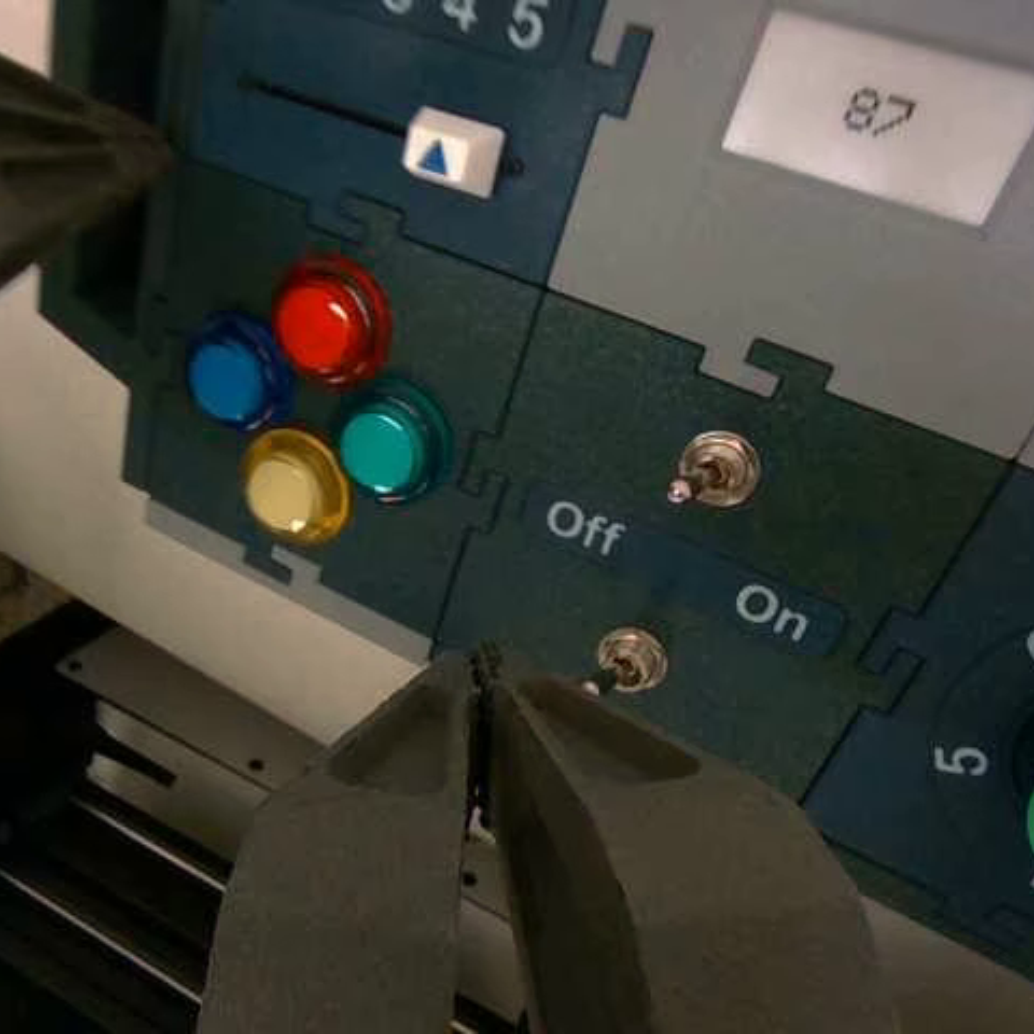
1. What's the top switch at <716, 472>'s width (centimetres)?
1.7 centimetres
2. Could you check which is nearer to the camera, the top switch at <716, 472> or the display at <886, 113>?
The display
